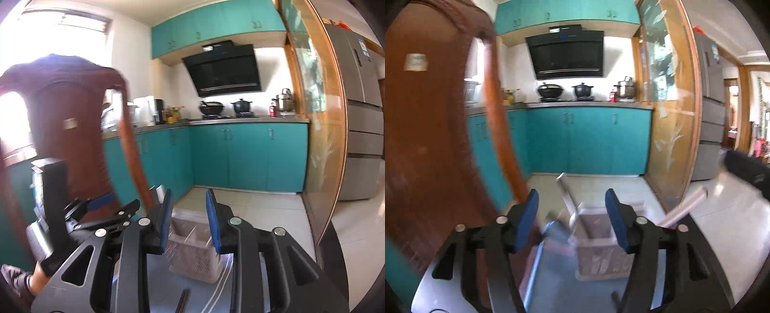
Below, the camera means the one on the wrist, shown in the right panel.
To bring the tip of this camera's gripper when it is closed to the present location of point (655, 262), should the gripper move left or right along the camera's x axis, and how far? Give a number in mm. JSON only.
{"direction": "right", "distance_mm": 37}

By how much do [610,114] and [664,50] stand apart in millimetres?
849

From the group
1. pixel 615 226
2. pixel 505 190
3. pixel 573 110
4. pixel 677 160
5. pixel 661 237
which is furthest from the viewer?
pixel 573 110

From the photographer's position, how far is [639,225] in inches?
2.75

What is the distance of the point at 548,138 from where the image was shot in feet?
4.995

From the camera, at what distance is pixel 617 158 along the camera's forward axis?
4.944 ft

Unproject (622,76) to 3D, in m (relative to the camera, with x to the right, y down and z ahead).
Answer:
(0.673, -1.040, 1.673)

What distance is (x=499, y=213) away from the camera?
0.655 feet

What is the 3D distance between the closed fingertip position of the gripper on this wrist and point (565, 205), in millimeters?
1114

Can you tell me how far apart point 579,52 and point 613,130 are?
3.349 feet

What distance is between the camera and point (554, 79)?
1758 mm

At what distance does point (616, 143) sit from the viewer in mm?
1454

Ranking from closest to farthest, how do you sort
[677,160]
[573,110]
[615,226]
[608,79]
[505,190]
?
1. [615,226]
2. [677,160]
3. [505,190]
4. [573,110]
5. [608,79]

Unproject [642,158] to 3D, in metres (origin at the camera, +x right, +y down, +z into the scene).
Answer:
(0.767, 0.040, 1.477)

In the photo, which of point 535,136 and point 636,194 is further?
point 535,136

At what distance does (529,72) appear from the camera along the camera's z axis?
1.765 m

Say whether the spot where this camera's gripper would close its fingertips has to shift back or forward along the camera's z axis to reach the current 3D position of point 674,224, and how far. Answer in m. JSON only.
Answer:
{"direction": "forward", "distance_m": 0.023}

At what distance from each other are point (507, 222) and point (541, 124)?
4.851 feet

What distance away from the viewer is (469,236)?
0.062 m

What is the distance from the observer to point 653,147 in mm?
1330

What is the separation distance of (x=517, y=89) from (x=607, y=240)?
6.946 ft

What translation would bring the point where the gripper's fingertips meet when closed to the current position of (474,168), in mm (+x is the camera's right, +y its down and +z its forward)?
(-129, -18, 38)

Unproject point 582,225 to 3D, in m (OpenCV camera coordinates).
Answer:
(0.020, 0.124, 0.241)

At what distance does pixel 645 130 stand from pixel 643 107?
0.784 feet

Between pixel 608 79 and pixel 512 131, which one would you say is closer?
pixel 512 131

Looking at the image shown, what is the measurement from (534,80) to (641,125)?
4.866 ft

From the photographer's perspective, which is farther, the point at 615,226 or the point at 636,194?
the point at 636,194
